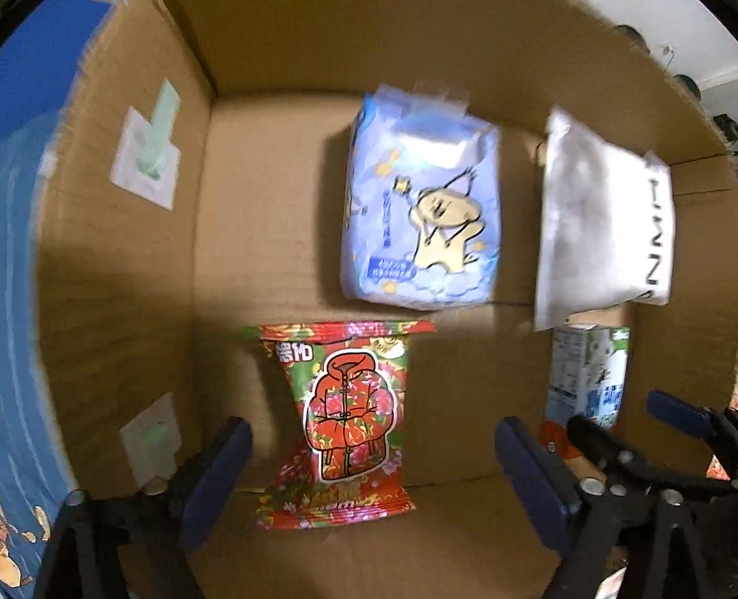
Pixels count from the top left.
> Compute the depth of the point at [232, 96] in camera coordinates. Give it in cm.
The point at [232, 96] sits about 14.5 cm away.
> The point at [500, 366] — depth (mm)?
181 mm, roughly.
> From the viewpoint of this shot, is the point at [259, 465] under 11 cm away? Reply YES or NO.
NO
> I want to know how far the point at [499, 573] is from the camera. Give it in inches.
About 3.9 in from the camera.
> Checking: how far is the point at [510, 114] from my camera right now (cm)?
It's 15.9 cm away.
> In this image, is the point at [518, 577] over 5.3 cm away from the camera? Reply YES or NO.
YES
